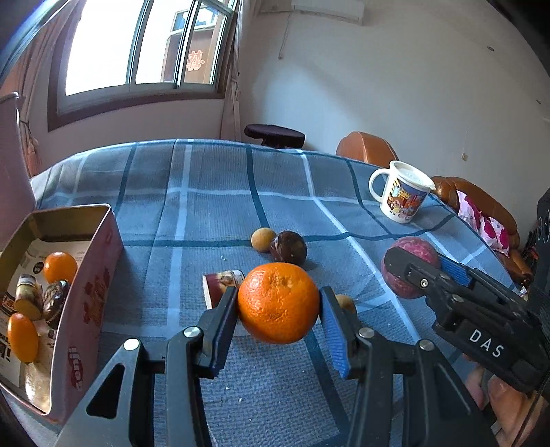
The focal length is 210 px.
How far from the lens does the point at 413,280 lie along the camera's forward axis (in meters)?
0.108

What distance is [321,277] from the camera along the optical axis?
8.35 inches

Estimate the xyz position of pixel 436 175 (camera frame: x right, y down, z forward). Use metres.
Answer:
(2.095, -0.803, 2.110)

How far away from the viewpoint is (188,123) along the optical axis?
61.64 inches

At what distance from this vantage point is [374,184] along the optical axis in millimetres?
392

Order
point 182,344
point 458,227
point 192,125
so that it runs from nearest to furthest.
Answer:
1. point 182,344
2. point 458,227
3. point 192,125

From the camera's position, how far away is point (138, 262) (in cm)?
17.8

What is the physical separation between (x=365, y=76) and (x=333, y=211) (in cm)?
240.8

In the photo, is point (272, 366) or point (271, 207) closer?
point (272, 366)

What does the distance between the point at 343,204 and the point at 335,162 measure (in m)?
0.097

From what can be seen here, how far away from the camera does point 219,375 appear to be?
118 millimetres

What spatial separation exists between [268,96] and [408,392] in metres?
2.677

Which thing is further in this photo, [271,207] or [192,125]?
[192,125]

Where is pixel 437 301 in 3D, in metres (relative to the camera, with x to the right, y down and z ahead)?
(0.084, 0.034, 0.083)

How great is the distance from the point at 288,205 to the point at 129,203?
0.780 ft

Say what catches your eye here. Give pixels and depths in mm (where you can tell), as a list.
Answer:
- tin (86, 275)
- tablecloth (213, 206): 271 mm
- orange (278, 303): 98 mm

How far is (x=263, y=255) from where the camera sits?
22.4 centimetres

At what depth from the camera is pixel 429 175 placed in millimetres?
2143
